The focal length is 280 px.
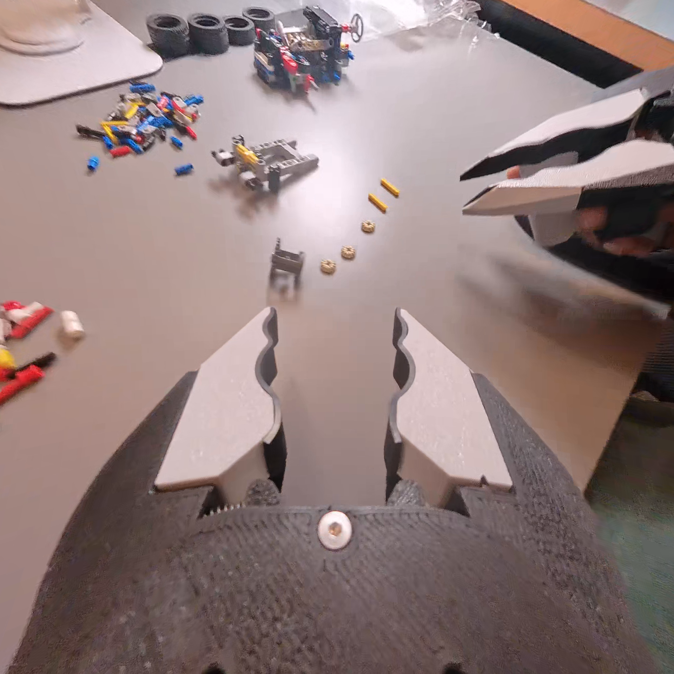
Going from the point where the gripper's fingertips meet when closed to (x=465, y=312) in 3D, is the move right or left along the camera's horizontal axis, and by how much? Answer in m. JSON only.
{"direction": "right", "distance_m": 0.102}

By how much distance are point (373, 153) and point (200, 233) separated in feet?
0.655

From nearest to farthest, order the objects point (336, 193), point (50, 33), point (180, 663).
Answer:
point (180, 663), point (336, 193), point (50, 33)

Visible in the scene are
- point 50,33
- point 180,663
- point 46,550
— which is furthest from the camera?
point 50,33

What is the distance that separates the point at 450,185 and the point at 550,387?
0.216 m

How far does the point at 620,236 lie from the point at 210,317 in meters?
0.281

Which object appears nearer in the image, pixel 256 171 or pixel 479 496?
pixel 479 496

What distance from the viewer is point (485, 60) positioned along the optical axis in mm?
433

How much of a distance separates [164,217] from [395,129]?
269 millimetres

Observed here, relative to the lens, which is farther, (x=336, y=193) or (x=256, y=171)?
(x=336, y=193)

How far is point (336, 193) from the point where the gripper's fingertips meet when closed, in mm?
167

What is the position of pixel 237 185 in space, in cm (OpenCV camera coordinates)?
(-9.1, -13.7, 25.6)

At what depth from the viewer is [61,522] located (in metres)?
0.140

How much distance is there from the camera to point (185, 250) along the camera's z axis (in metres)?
0.219

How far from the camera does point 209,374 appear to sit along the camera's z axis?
9.0 cm

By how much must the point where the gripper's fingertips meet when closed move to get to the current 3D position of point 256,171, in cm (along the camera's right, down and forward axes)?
(-6.8, -12.6, 8.7)

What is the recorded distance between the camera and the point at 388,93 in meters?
0.359

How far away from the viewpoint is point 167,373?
17.7 cm

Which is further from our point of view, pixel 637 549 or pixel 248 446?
pixel 637 549

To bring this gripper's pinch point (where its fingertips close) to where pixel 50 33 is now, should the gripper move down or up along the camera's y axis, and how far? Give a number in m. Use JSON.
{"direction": "up", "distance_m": 0.311}

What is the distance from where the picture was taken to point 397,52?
16.19 inches

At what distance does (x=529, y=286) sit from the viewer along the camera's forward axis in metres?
0.246

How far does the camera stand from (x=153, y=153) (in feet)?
0.856

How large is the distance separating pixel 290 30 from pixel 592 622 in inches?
19.52

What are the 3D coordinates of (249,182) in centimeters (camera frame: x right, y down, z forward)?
(-7.2, -12.8, 23.4)

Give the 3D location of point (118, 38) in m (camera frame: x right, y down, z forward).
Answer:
(-0.255, -0.348, 0.330)

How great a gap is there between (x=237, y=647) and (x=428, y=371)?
0.076 metres
